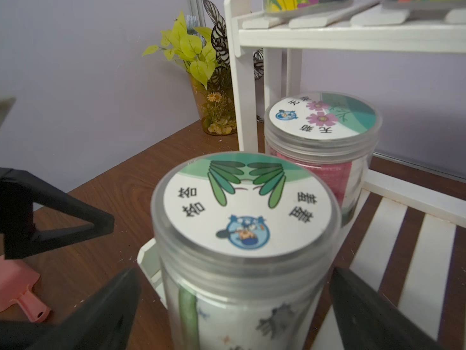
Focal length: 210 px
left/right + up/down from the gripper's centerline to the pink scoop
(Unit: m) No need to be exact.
Roughly 0.33 m left and 0.21 m down.
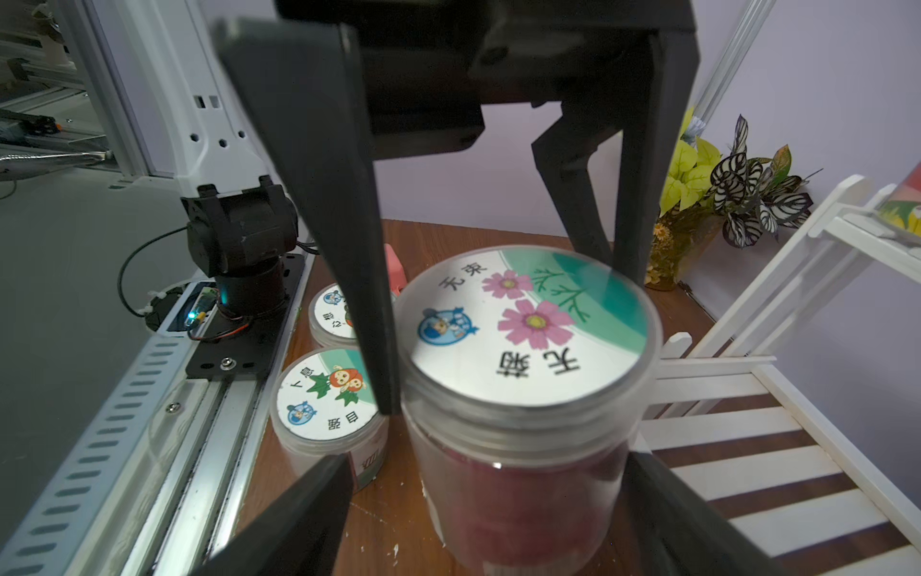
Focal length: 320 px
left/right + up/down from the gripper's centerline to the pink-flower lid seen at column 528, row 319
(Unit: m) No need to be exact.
Roughly 0.01 m right and 0.04 m up.
